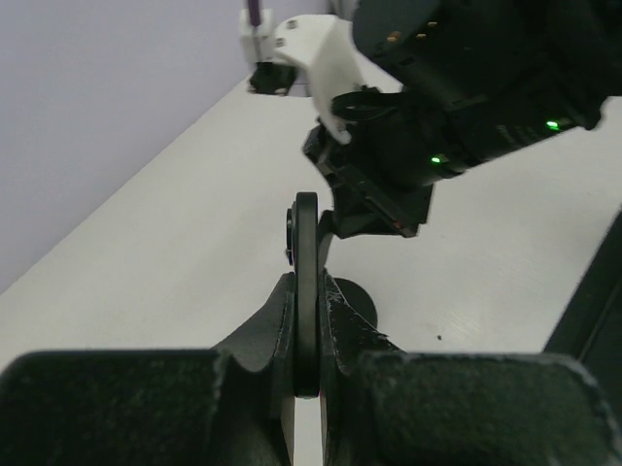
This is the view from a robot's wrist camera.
[request] From this vantage point, how far off is pixel (231,280)? Answer in cm. Return JSON.
[reply] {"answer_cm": 55}
[request] From this vantage point, how far off is pixel (205,262)? Answer in cm. Return JSON.
[reply] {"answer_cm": 58}
[request] From this vantage point, how far off is pixel (426,134)? Answer in cm. Return JSON.
[reply] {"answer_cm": 21}
[request] From this vantage point, how far off is pixel (423,221)? Answer in cm. Return JSON.
[reply] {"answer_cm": 26}
[request] From this vantage point, how far off is pixel (324,94)? Answer in cm. Return JSON.
[reply] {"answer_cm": 22}
[request] From this vantage point, how far off is pixel (304,374)? Answer in cm. Return JSON.
[reply] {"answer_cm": 11}
[request] How far off is pixel (599,16) from whoever took this picture? Answer in cm. Return JSON.
[reply] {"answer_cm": 14}
